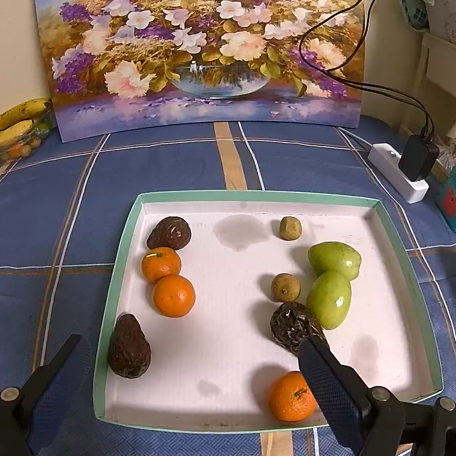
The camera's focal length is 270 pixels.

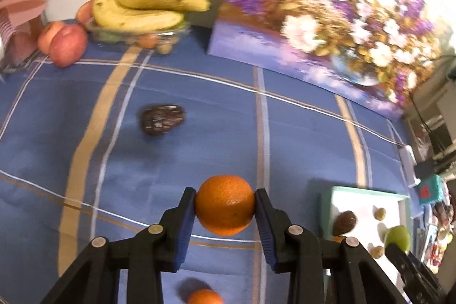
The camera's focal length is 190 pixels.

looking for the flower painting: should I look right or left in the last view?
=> right
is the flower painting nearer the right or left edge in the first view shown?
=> left
